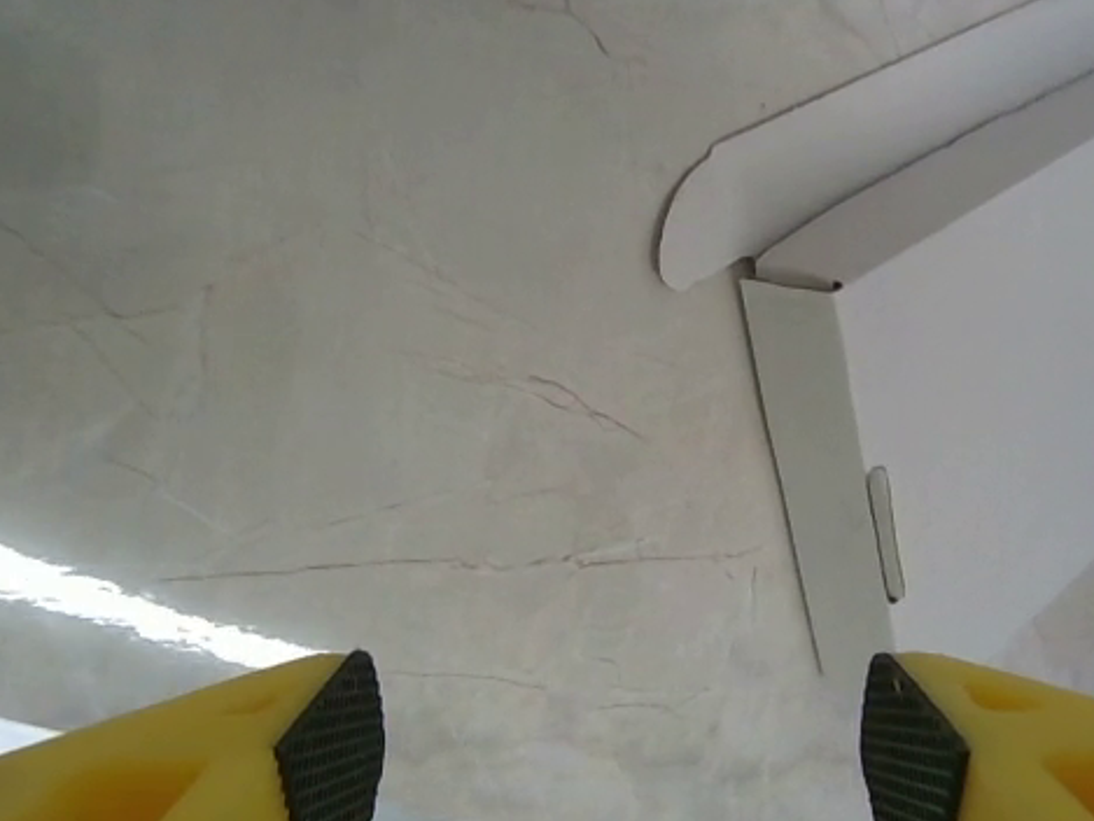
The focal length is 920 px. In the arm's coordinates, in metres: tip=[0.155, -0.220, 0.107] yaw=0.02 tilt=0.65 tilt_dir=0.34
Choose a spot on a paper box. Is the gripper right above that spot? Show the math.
Paper box: pixel (1046, 332)
Spot straight below the gripper: (318, 450)
Error right in the image: about 0.175 m
Error up in the image: about 0.002 m
Image right, in the arm's axes = (cos(yaw), sin(yaw)) = (cos(0.02), sin(0.02)) = (1.000, 0.020)
Image up, in the arm's axes = (-sin(yaw), cos(yaw)) = (-0.020, 1.000)
Move = error right * image right + error up * image up = 0.175 * (1.000, 0.020) + 0.002 * (-0.020, 1.000) = (0.175, 0.005) m
Goal = tip + move = (0.155, -0.220) + (0.175, 0.005) = (0.330, -0.215) m
Distance to move = sqrt(0.175^2 + 0.005^2) = 0.175 m
Lined up (within 0.02 m)? 0.175 >= 0.02, so no
